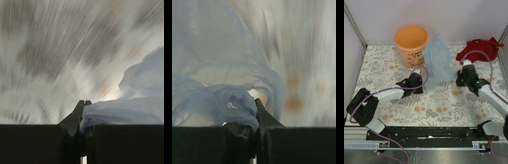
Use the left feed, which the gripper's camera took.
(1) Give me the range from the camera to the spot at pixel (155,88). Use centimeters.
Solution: 21.1 cm
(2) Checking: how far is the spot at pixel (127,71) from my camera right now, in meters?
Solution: 0.204 m
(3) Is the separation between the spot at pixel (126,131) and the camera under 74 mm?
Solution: yes
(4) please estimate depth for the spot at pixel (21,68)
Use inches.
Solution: 6.6 in
